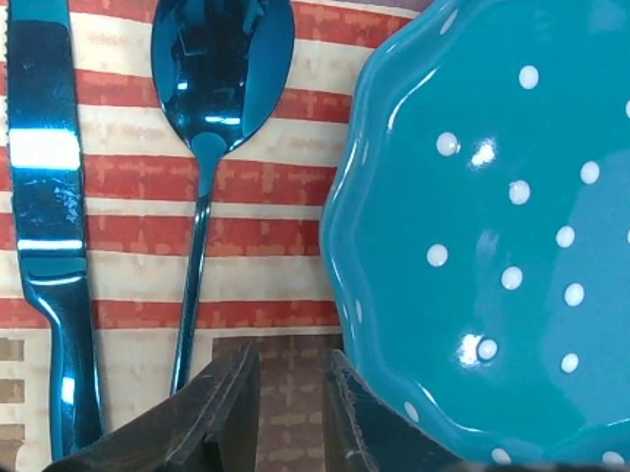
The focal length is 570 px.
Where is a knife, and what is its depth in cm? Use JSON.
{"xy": [46, 167], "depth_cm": 16.5}
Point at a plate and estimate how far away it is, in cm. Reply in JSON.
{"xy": [543, 252], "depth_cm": 20.7}
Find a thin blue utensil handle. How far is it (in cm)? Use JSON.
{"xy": [202, 211], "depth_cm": 17.8}
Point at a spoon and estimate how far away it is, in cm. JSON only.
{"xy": [225, 21], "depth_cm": 15.0}
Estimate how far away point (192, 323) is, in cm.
18.5
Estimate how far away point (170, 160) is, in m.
0.175
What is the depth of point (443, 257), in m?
0.198
